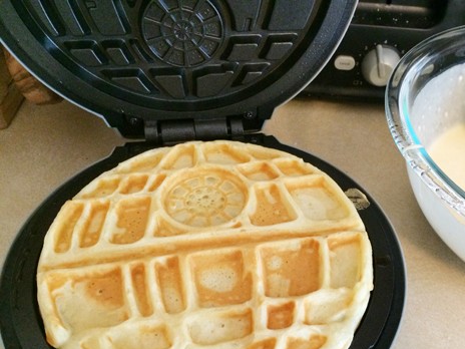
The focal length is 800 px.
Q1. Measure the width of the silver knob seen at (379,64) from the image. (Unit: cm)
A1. 3.0

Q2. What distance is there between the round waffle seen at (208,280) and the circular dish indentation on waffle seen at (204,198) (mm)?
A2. 60

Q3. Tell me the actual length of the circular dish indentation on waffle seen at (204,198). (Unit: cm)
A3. 5.2

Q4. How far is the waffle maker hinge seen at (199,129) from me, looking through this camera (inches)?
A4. 20.7

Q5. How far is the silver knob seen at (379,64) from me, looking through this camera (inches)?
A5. 23.0

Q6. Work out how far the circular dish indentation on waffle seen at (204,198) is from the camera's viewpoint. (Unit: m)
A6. 0.500

